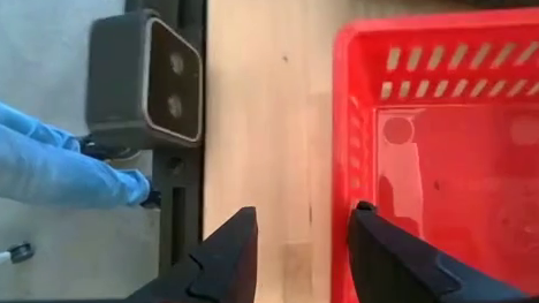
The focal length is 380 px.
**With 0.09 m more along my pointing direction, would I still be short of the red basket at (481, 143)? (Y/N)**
N

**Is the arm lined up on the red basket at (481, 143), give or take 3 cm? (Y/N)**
N

